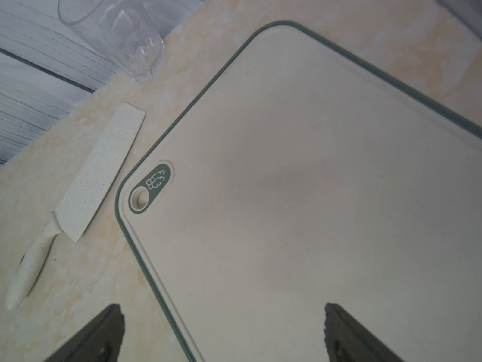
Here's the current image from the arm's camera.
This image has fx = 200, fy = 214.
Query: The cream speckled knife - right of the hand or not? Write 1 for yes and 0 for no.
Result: 0
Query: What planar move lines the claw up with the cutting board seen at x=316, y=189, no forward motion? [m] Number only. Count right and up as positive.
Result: +0.080, +0.005
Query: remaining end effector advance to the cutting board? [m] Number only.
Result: 0.099
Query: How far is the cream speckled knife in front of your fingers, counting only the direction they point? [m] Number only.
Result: 0.173
